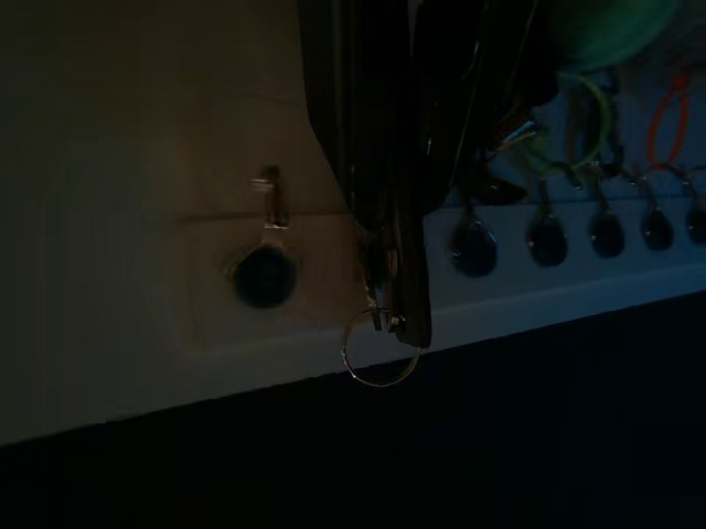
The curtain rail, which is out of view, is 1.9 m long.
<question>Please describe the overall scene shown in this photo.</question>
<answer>The photo shows a dimly lit, pale surface with a row of dark, rounded hooks, some of which have colourful loops near them. A dark gripper extends down from the top and has a thin metal ring at its tip. The area along the bottom of the view is almost entirely black.</answer>
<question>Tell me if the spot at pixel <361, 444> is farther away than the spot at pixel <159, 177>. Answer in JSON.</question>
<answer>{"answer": true}</answer>
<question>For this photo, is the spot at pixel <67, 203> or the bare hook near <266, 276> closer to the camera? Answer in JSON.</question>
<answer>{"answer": "spot at pixel <67, 203>"}</answer>
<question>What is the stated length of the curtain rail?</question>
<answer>The curtain rail is stated to be 1.9 m long.</answer>
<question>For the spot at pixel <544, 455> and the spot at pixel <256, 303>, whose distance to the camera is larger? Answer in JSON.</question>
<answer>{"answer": "spot at pixel <544, 455>"}</answer>
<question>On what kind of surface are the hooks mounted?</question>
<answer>The hooks are mounted on a pale, flat surface that appears dim in the low light.</answer>
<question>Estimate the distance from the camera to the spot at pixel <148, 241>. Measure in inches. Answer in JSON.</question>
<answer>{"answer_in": 4.7}</answer>
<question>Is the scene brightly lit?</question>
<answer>No, the scene is very dark.</answer>
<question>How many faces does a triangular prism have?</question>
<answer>Five faces</answer>
